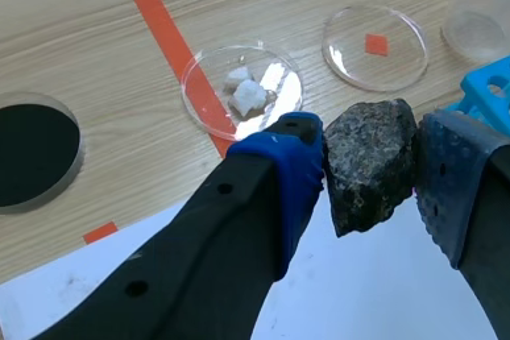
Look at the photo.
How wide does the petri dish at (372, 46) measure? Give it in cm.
9.1 cm
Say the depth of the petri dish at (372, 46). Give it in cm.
44.5 cm
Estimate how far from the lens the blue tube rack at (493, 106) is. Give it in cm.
33.5 cm
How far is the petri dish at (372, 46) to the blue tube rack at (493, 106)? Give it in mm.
142 mm
